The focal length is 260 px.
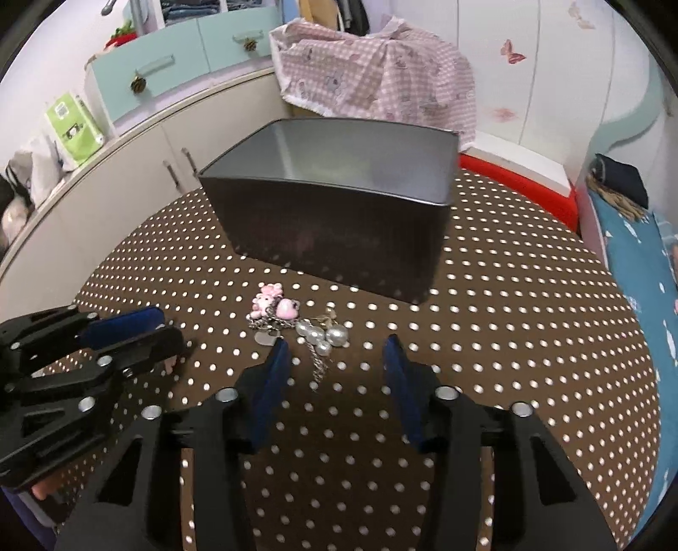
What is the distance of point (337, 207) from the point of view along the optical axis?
0.370 ft

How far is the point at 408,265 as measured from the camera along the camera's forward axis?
12.3cm

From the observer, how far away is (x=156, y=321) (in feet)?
0.45

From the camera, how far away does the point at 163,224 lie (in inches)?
9.11

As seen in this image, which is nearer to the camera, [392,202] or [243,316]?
[392,202]

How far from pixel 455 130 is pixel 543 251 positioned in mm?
1033

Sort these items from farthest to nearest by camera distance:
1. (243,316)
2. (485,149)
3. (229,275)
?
(485,149) > (229,275) > (243,316)

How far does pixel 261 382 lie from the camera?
0.09 m

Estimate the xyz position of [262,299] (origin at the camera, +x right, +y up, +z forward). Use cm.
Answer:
(-4.1, -0.9, 14.8)

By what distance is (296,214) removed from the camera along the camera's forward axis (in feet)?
0.42

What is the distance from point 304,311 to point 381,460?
0.09 m

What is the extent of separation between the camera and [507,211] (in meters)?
0.18

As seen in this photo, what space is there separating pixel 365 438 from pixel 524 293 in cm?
13.1

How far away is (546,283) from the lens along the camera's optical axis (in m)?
0.14

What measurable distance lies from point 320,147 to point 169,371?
0.16m

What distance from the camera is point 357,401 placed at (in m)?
0.12

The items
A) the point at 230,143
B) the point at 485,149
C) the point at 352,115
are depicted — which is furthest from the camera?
the point at 485,149

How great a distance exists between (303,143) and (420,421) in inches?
5.90

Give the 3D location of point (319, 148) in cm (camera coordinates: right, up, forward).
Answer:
(-0.8, 7.5, 13.3)

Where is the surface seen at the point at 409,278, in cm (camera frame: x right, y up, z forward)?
(3.8, 0.2, 12.9)

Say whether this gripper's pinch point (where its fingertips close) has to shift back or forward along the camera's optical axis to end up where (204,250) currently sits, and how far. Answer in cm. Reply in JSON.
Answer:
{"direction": "forward", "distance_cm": 6.5}

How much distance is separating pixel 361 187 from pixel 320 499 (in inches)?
5.39

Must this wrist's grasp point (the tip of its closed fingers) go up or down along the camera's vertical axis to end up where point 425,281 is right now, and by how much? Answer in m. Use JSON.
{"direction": "up", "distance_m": 0.037}

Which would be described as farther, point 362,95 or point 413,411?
point 362,95

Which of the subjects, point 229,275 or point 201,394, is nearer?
point 201,394

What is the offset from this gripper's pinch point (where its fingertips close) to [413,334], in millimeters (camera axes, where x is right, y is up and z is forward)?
(41, 9, 4)

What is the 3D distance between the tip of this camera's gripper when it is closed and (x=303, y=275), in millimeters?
59
